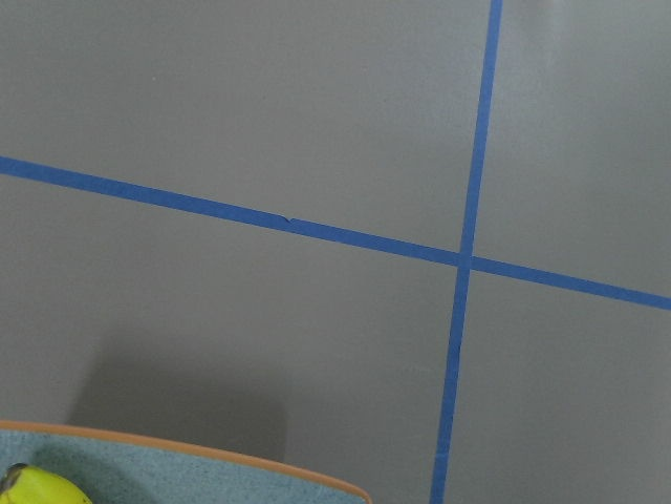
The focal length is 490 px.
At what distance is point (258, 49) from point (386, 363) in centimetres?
23.5

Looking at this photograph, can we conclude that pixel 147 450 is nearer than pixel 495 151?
Yes

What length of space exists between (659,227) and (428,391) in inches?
9.84

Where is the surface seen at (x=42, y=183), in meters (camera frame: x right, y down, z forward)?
(-0.178, -0.043, 0.294)

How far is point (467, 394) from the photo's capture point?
35.1cm

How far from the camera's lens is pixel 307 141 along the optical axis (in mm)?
339

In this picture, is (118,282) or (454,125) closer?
(118,282)

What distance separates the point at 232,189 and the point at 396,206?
4.59 inches

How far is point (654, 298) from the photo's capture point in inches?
15.84

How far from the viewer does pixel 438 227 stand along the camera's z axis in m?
0.358

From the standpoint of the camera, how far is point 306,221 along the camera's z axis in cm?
33.3

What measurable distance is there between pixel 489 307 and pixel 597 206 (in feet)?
0.427

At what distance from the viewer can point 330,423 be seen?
32.5 cm

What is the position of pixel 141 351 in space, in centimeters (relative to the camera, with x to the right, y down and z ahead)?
(-12.0, 6.0, 29.9)

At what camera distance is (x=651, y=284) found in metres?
0.403

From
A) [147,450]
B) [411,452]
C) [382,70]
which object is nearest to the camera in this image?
[147,450]

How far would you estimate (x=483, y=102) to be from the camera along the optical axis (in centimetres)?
37.8

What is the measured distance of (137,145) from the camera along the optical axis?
31.0cm

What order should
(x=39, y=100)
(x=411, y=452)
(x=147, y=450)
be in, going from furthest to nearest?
(x=411, y=452), (x=39, y=100), (x=147, y=450)

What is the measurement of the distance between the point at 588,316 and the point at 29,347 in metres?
0.392

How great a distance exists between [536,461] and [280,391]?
7.88 inches

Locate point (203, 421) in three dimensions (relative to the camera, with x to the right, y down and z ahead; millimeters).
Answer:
(-82, 105, 304)
